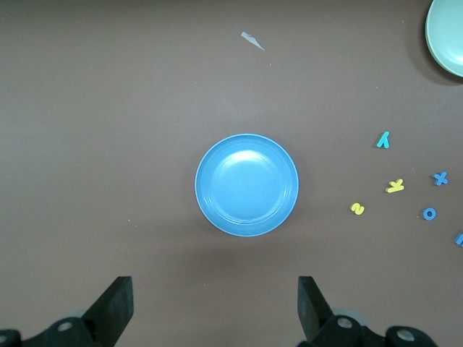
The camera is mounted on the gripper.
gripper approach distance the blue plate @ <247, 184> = 39.0 cm
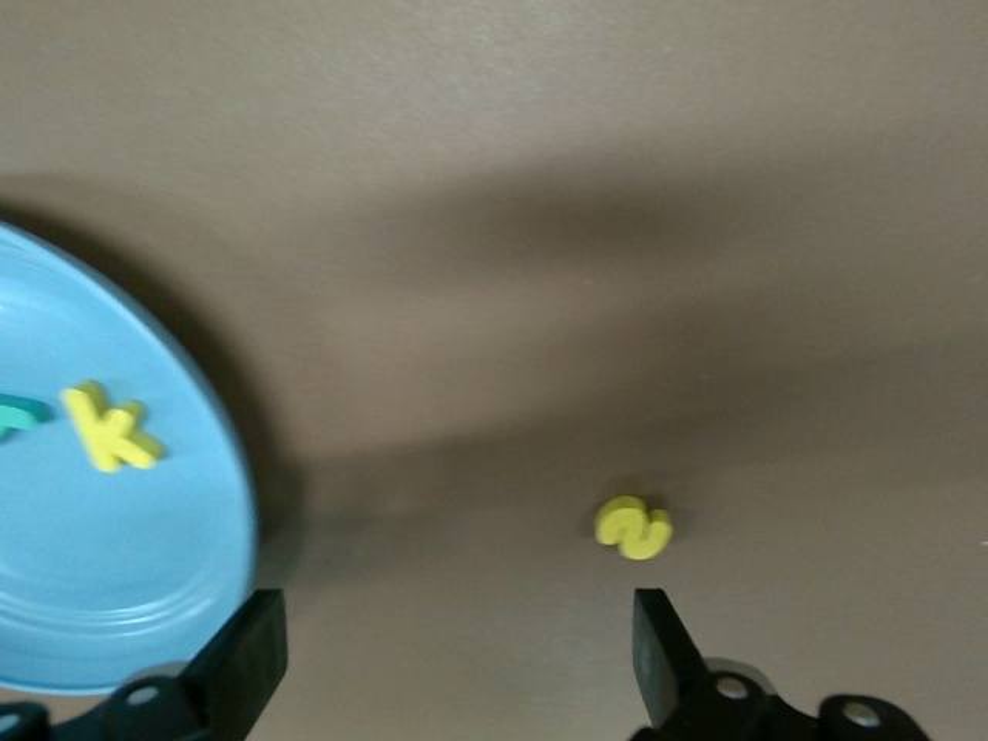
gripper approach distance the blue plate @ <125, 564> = 7.2 cm
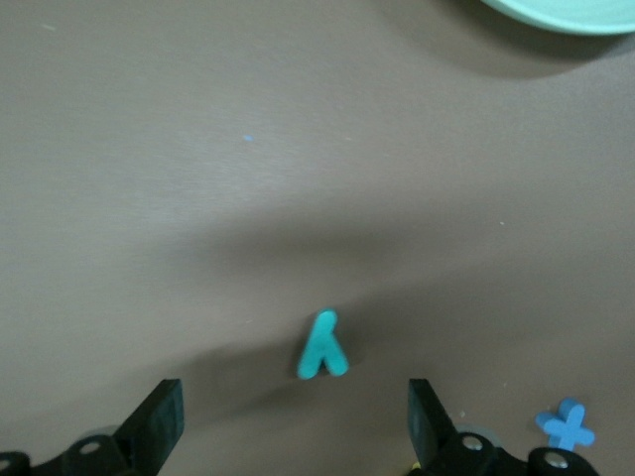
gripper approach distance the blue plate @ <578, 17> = 3.4 cm
